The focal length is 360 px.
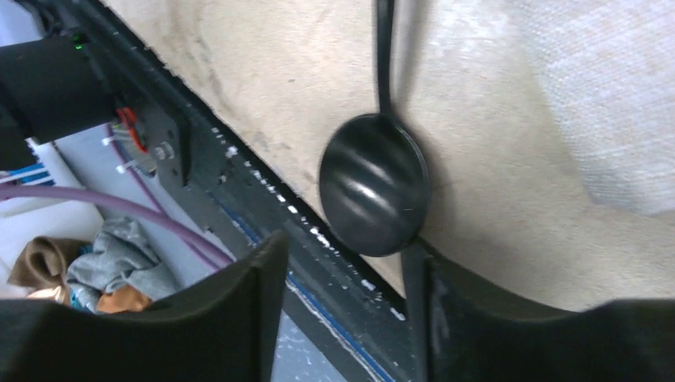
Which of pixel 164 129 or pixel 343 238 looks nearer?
pixel 343 238

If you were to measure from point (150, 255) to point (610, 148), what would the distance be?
512mm

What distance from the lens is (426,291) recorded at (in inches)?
4.44

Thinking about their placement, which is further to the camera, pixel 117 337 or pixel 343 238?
pixel 343 238

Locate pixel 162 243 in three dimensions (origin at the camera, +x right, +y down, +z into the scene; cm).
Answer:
(-21.1, 6.4, 43.6)

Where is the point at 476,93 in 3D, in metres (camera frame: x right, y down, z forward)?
(0.040, -0.028, 0.102)

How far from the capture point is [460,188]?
0.396 ft

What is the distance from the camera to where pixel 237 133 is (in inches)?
8.06

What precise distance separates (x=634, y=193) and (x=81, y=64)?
0.30 metres

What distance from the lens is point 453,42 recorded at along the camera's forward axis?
0.325 feet

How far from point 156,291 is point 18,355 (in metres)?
0.49

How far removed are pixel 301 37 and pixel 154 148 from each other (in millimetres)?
184

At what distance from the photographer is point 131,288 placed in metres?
0.48

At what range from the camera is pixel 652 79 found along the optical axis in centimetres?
6.2

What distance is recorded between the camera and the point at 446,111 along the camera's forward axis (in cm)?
11.1

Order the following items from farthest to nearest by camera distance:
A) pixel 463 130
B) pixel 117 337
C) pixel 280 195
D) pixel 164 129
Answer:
1. pixel 164 129
2. pixel 280 195
3. pixel 463 130
4. pixel 117 337

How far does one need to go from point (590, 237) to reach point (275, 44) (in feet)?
0.43

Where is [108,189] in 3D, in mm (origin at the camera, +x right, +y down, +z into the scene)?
(-310, -1, 492)

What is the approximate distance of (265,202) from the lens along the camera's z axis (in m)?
0.21

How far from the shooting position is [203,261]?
0.35 metres

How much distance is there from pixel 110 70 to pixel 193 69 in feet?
0.28

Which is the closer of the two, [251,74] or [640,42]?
[640,42]

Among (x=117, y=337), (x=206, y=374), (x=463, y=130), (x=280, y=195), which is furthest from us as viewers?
(x=280, y=195)
